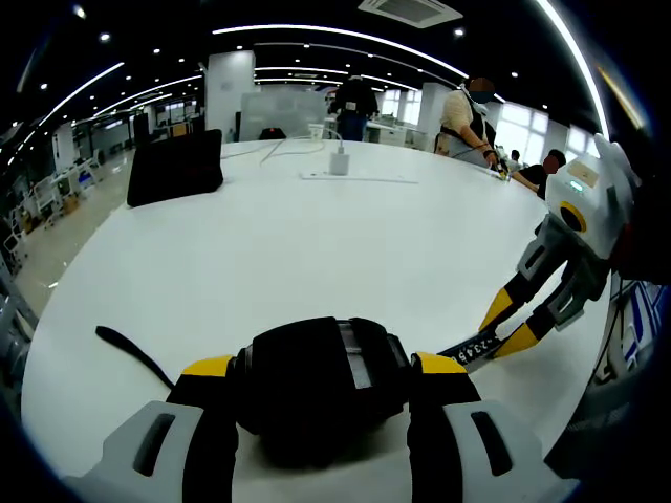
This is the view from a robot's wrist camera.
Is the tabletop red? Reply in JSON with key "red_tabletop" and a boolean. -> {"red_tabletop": false}
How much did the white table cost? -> Can't tell from the photo
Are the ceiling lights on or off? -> On
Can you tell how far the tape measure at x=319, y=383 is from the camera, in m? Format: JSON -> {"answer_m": 0.066}
